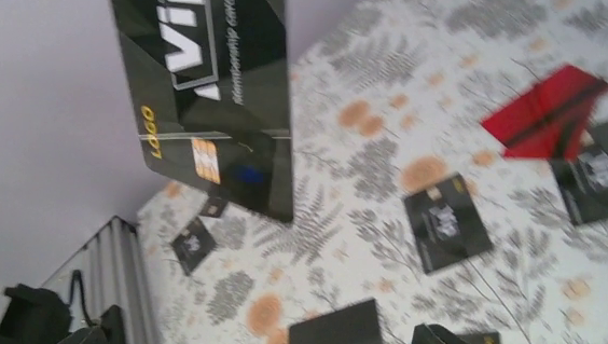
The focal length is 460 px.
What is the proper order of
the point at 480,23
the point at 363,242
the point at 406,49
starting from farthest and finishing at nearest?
the point at 406,49 > the point at 480,23 > the point at 363,242

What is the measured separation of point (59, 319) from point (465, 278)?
37.3cm

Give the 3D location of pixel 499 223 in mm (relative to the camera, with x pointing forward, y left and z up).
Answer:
(361, -145, -39)

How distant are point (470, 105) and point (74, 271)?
60.8 cm

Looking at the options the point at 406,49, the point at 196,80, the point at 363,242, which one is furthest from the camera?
the point at 406,49

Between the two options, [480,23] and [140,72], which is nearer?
[140,72]

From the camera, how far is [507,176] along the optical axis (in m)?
0.383

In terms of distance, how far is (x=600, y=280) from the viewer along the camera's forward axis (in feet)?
0.982

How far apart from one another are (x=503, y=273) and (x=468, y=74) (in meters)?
0.224

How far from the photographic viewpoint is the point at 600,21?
430 millimetres

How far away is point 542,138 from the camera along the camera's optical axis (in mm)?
387

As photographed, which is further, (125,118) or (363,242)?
(125,118)

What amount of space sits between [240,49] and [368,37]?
22.73 inches

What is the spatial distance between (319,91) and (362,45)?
0.277 ft

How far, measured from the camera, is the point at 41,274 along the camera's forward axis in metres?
0.735

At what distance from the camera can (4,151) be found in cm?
62.4

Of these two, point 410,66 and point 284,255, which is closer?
point 284,255

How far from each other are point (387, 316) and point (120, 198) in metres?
0.525

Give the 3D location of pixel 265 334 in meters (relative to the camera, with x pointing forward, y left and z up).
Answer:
(0.417, 0.036, -0.149)

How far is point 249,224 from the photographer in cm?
53.1

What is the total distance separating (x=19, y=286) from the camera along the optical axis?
1.374 feet

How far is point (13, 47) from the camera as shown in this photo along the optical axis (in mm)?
574

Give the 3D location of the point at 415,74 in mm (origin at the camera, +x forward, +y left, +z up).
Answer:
(530, -121, 107)
